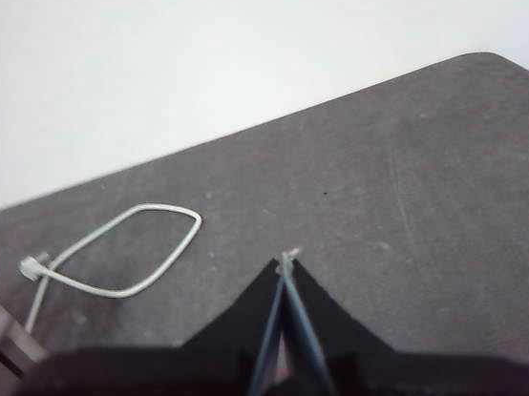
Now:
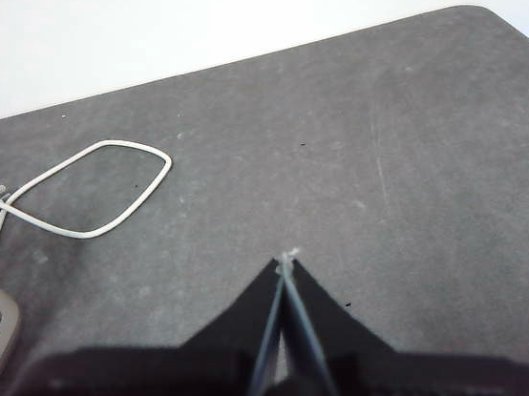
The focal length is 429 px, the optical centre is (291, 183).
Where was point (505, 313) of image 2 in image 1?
out of view
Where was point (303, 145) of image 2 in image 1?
[325, 194]
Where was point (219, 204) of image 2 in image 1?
[247, 256]
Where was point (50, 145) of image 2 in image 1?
[90, 214]
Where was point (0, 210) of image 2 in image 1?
[43, 276]
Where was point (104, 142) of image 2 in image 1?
[140, 207]
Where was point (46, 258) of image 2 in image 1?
[85, 318]
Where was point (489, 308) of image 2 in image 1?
[525, 340]
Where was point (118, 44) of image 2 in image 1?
[152, 118]
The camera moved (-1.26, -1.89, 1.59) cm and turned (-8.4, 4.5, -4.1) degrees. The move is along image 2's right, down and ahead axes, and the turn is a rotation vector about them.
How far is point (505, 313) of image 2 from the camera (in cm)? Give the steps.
In image 1: out of view, so can't triangulate
Depth ≈ 35.5 cm
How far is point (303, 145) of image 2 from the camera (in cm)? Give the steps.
In image 1: (325, 194)
Lens distortion: small
Without the rotation = (325, 194) rotated by (8.4, -4.5, 4.1) degrees = (293, 132)
Disparity in y = 132 − 145 = -13 px
Pixels from centre = 132 − 183 = -51 px
Depth = (focal length × move down − pixels from centre × move ahead) / disparity = (429 × (-1.89) − (-51) × 1.59) / (-13) = (-810.81 − (-81.09)) / (-13) = -729.72 / (-13) = 56.1 cm
